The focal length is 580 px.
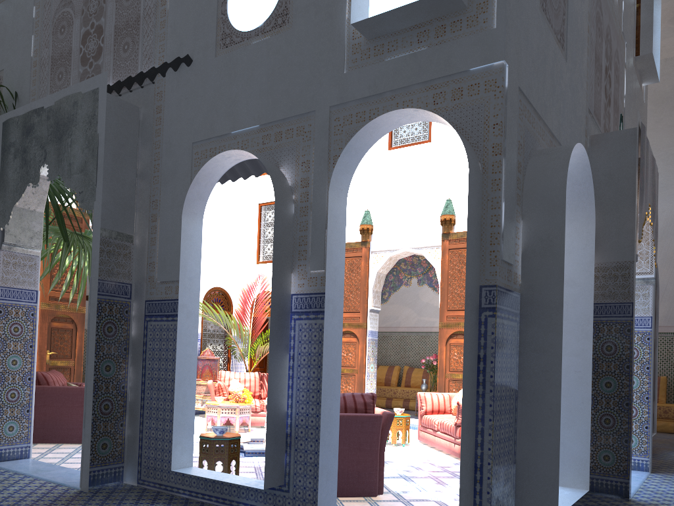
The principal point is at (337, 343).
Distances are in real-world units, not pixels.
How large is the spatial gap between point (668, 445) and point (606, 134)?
3.87 m

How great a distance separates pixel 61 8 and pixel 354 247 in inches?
183

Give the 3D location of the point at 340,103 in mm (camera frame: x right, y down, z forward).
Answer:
(17, -1130, 2713)

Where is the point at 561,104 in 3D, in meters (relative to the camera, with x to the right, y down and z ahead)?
(1.19, -1.27, 3.05)

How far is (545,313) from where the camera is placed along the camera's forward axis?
2.45m

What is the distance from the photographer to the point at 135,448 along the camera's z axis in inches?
137

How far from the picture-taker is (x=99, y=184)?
329 centimetres

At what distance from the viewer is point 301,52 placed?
286 cm

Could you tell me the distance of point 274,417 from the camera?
2.75m

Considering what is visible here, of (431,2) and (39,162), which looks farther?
(39,162)

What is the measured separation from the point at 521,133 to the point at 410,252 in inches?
210

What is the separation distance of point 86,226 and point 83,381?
11.3 ft

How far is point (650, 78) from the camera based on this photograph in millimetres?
5708

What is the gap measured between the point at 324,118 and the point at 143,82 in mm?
1489

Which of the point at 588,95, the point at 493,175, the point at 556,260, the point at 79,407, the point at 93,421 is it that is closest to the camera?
the point at 493,175

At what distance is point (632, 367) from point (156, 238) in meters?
2.98

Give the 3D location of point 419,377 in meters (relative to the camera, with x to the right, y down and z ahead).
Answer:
(1.40, 0.57, 9.75)

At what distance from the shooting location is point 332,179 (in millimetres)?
2554

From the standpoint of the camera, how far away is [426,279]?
7819mm

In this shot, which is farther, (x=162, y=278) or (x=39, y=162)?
(x=39, y=162)

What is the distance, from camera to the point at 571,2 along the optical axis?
3.20 meters

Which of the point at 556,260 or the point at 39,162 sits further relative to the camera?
the point at 39,162

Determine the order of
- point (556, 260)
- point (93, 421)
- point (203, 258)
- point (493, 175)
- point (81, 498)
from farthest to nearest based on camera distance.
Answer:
point (203, 258)
point (93, 421)
point (81, 498)
point (556, 260)
point (493, 175)
